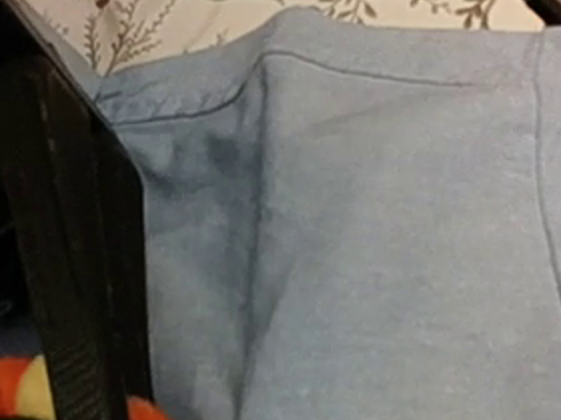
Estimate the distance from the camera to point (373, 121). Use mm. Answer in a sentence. The distance between the camera and point (373, 121) comes out to 145 mm.
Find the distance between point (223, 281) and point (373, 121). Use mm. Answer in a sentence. The Euclidean distance from point (223, 281) to point (373, 121) measures 48 mm.
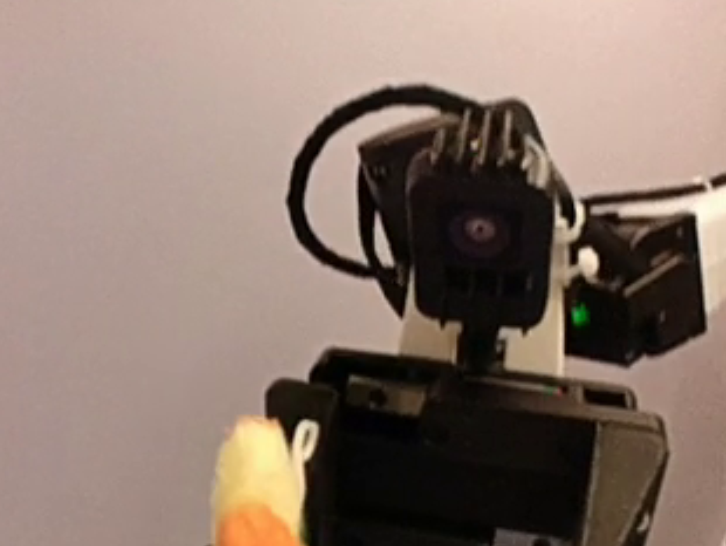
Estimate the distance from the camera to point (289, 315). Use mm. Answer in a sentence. The distance between the camera and point (289, 315) comes out to 698 mm.
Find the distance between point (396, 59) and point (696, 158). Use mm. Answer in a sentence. The Euclidean distance from point (396, 59) to point (696, 158) measures 268 mm.
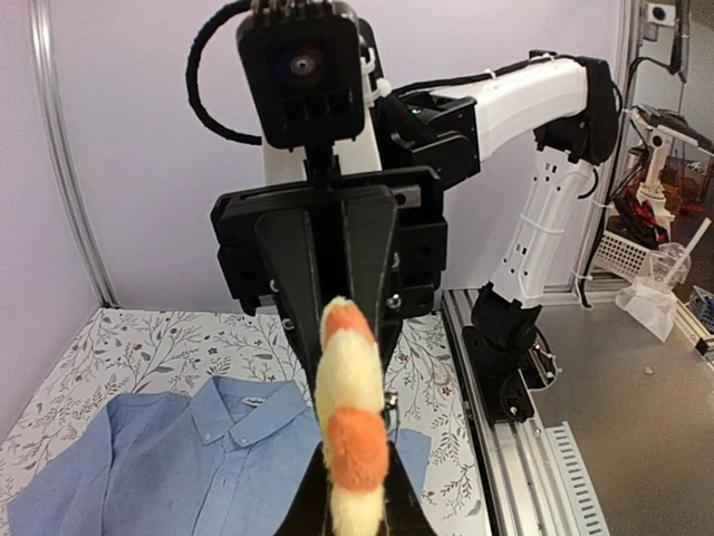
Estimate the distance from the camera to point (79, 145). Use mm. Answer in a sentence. The distance between the camera and point (79, 145) comes out to 578 mm.
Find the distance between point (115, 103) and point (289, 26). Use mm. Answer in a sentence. The Euclidean distance from point (115, 103) to point (289, 26) measures 643 mm.
